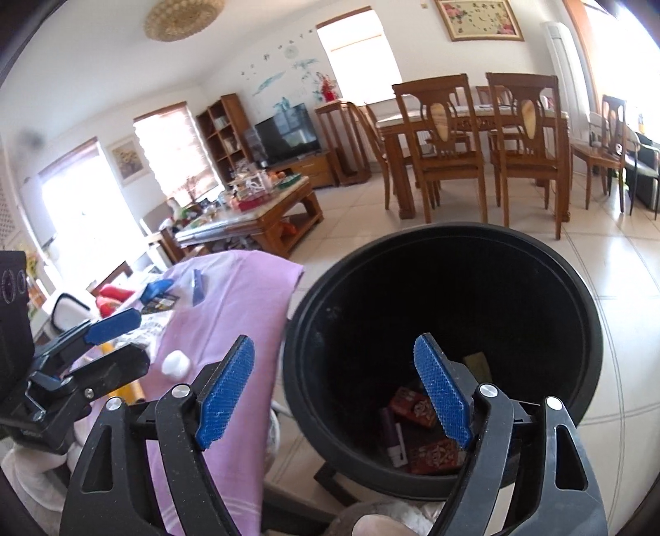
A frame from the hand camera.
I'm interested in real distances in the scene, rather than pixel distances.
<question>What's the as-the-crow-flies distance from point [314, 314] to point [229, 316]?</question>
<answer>111 mm.</answer>
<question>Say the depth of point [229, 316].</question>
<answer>284 mm.</answer>
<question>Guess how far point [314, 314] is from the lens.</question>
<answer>250 mm.</answer>
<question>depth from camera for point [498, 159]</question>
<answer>1263 mm.</answer>
